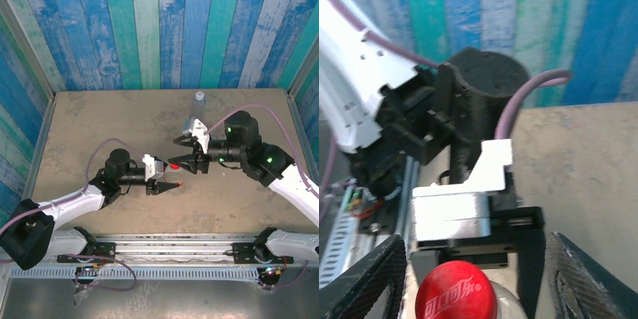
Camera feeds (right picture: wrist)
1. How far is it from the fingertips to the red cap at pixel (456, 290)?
roughly 0.6 inches
